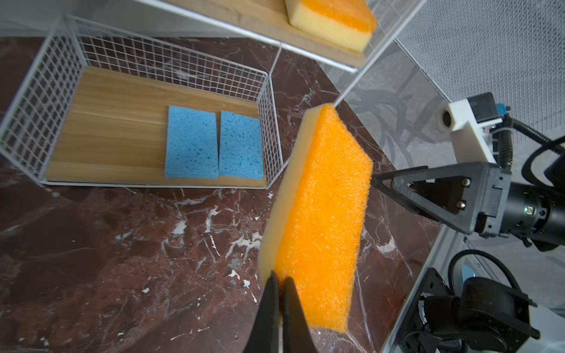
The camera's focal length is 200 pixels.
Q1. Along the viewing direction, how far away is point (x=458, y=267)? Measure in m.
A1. 0.481 m

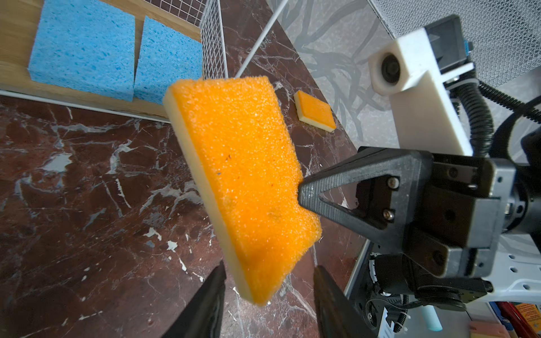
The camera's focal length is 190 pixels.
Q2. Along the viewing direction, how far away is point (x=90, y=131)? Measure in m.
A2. 0.198 m

